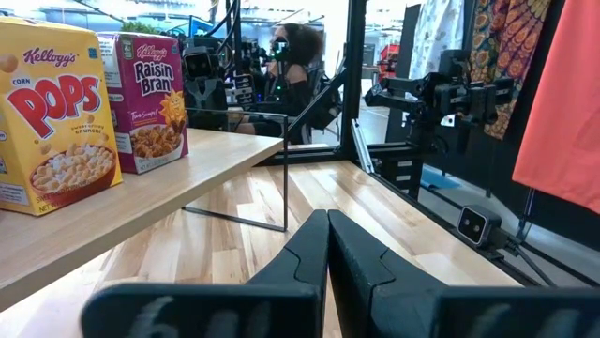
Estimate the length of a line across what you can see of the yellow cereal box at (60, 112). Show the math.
True size ≈ 12.7 cm
Opposite edges: (60, 24), (60, 207)
Size in pixels = 207 - 24 = 183 px
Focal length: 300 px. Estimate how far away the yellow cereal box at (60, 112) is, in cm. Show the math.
Depth = focal length × true size / size in pixels = 300 × 12.7 / 183 = 20.8 cm
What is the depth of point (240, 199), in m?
0.595
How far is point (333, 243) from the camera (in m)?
0.085
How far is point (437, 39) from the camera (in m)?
3.168
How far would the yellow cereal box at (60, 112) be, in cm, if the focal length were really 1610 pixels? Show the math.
Depth = focal length × true size / size in pixels = 1610 × 12.7 / 183 = 111.7 cm
